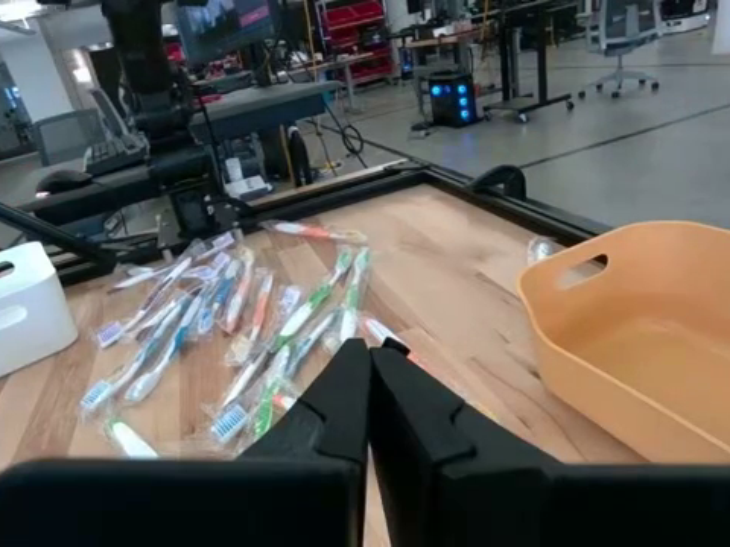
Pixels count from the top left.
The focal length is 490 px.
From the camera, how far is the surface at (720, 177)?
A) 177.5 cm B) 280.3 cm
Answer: B
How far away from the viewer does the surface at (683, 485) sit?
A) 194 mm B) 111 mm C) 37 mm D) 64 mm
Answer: C
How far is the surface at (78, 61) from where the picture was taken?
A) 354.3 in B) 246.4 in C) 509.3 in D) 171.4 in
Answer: D
